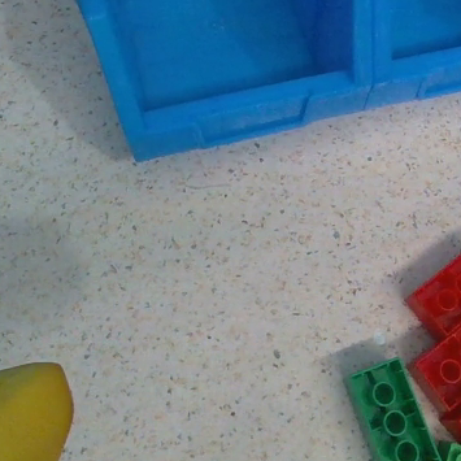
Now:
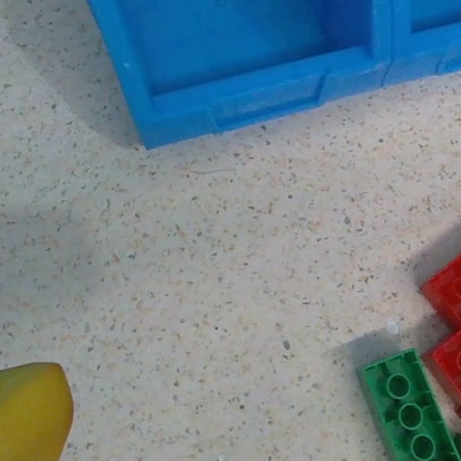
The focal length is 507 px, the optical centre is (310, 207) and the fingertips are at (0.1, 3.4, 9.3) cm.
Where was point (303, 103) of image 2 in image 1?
[288, 122]
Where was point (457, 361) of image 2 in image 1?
[440, 370]
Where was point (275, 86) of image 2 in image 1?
[261, 105]
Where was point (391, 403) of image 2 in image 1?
[377, 410]
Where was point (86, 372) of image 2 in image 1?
[82, 379]
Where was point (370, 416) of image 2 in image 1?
[357, 423]
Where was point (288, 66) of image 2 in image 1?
[274, 87]
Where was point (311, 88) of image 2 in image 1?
[295, 109]
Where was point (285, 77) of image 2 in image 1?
[270, 97]
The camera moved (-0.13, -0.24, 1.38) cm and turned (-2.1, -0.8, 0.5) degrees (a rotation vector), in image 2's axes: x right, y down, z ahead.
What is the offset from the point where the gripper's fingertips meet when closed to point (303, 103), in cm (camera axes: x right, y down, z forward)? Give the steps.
Match in image 1: (288, 122)
Lens distortion: small
With the camera's turn undone = (288, 122) rotated by (2.1, 0.8, -0.5) degrees = (294, 103)
Disparity in x = 294 − 303 = -9 px, too small to triangulate
Depth by eye ≈ 31.9 cm
Right of the camera = (x − centre x) × depth / focal length = (303 − 310) × 31.9 / 507 = -0.4 cm
Down from the camera = (y − centre y) × depth / focal length = (103 − 207) × 31.9 / 507 = -6.5 cm
Offset = (right, down, depth) − fingertips = (-0.4, -6.5, 31.9) − (0.1, 3.4, 9.3) = (-0.5, -9.9, 22.6) cm
Between the fingers? no
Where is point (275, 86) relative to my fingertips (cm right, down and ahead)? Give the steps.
Match in image 1: (261, 105)
Lens distortion: small
With the camera's turn undone = (261, 105) rotated by (2.1, 0.8, -0.5) degrees = (267, 86)
Disparity in x = 267 − 275 = -8 px, too small to triangulate
Depth by eye ≈ 29.3 cm
Right of the camera = (x − centre x) × depth / focal length = (275 − 310) × 29.3 / 507 = -2.0 cm
Down from the camera = (y − centre y) × depth / focal length = (86 − 207) × 29.3 / 507 = -7.0 cm
Offset = (right, down, depth) − fingertips = (-2.0, -7.0, 29.3) − (0.1, 3.4, 9.3) = (-2.1, -10.4, 20.0) cm
Between the fingers? no
